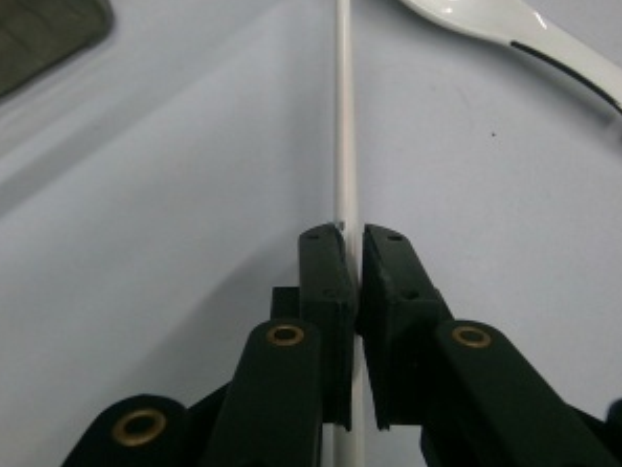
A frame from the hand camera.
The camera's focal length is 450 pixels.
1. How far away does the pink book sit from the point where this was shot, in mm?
Pink book not found
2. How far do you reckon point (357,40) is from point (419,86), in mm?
27 millimetres
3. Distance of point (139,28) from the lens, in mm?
149 millimetres
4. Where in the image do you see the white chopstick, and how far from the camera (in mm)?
(346,109), 142 millimetres
